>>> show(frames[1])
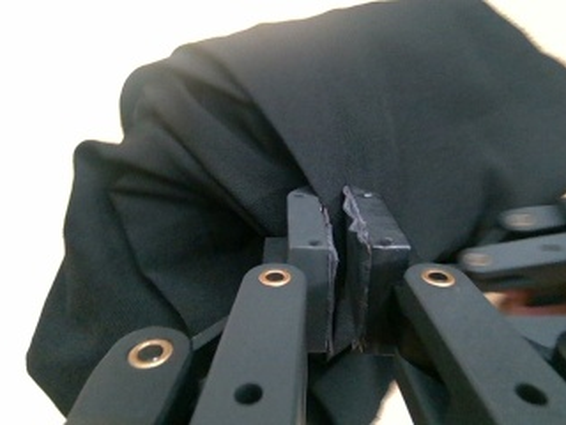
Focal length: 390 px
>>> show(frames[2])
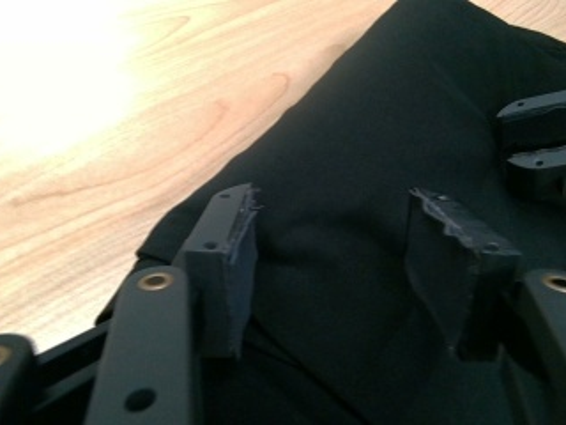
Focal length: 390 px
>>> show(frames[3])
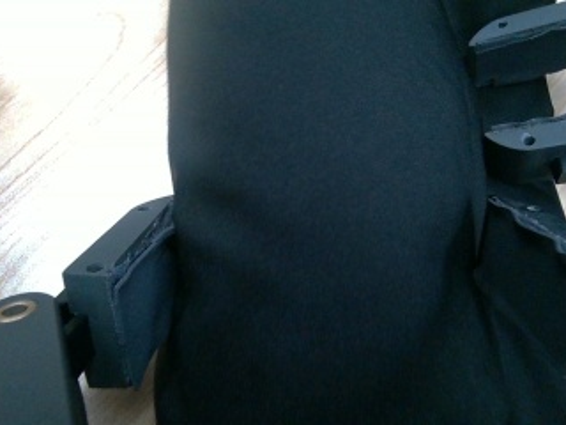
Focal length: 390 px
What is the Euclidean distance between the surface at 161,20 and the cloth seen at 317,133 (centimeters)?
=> 8.2
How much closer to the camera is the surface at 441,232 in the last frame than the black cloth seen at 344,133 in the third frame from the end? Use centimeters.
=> 4.0
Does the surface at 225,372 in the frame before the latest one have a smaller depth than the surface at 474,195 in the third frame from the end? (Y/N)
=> Y
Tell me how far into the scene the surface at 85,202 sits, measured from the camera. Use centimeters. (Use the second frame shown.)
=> 15.2
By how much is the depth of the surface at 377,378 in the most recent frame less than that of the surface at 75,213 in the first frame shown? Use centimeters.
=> 2.6
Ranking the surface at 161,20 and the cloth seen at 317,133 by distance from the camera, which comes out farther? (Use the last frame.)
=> surface at 161,20
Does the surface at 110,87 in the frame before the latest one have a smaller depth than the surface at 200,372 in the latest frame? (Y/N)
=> N
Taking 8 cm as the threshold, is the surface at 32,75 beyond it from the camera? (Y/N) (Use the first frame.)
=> Y
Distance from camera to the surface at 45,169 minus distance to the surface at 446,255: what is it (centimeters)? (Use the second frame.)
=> 6.8
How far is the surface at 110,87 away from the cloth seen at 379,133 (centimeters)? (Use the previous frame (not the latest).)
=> 12.8
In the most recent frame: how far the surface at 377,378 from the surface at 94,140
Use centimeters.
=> 10.1
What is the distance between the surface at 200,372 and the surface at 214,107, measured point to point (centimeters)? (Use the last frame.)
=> 5.8
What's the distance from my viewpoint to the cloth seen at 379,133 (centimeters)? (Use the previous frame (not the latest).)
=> 17.9
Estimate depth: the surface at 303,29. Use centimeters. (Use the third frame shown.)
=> 8.8
